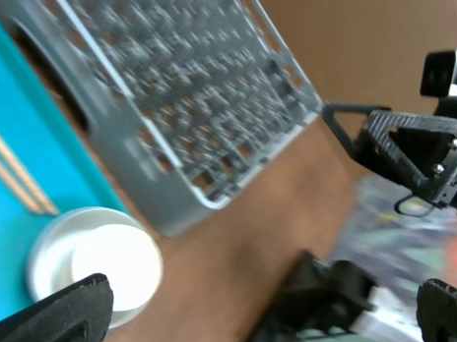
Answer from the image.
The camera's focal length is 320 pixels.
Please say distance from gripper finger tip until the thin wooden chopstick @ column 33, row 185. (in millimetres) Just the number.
344

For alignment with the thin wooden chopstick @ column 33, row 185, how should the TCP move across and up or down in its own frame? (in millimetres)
left by 246, then down by 83

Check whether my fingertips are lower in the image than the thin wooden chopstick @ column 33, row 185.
yes

